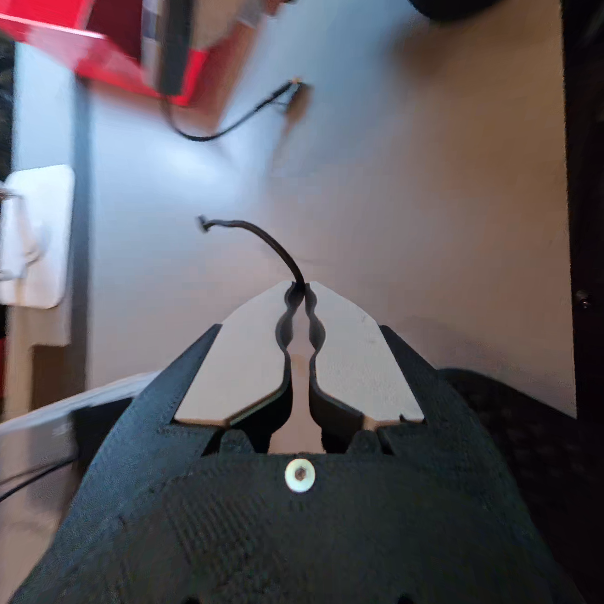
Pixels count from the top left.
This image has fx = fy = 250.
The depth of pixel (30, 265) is 0.416 m.
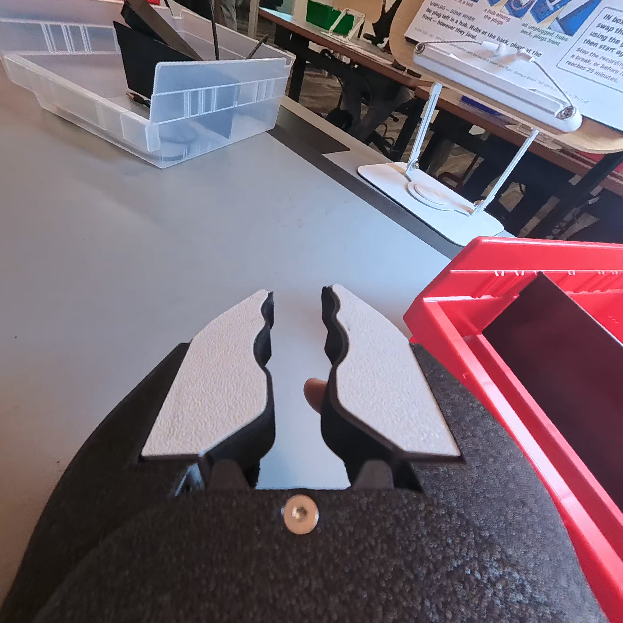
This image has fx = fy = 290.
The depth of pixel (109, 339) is 0.185 m.
